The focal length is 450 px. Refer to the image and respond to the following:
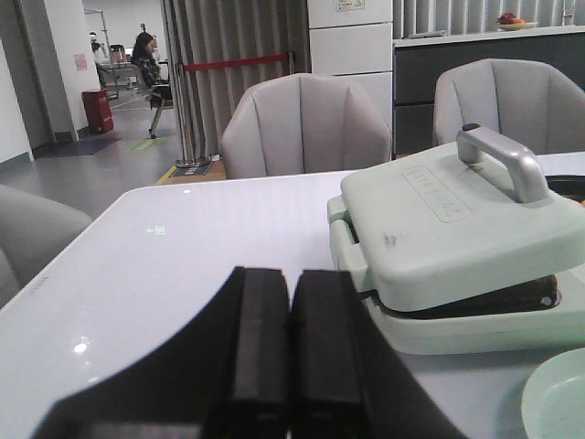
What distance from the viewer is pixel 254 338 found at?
8.6 cm

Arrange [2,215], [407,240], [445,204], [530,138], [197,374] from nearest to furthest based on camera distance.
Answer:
[197,374] → [407,240] → [445,204] → [2,215] → [530,138]

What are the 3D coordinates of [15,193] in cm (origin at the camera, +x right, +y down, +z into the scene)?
(-45.1, -0.9, 73.3)

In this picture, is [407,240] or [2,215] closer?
[407,240]

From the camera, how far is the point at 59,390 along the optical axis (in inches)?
15.40

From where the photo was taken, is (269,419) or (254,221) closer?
(269,419)

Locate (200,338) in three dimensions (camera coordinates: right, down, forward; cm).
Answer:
(-1.7, 2.5, 8.1)

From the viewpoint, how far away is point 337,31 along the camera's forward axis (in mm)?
3048

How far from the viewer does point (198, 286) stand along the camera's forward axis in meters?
0.54

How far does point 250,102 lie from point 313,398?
1.30m

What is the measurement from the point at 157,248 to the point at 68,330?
0.19 m

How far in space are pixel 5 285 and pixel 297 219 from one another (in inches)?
17.61

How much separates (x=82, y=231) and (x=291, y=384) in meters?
0.74

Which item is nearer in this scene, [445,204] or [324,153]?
[445,204]

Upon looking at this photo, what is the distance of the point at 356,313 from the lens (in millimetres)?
96

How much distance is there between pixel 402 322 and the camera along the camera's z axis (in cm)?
34.3

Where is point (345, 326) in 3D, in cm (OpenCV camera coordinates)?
(1.1, 2.5, 9.0)

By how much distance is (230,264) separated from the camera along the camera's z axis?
584mm

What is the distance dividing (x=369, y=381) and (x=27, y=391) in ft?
1.39

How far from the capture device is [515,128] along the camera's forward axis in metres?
1.33

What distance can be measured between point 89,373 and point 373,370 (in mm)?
408

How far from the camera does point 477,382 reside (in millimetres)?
357

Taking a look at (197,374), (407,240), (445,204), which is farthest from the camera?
(445,204)
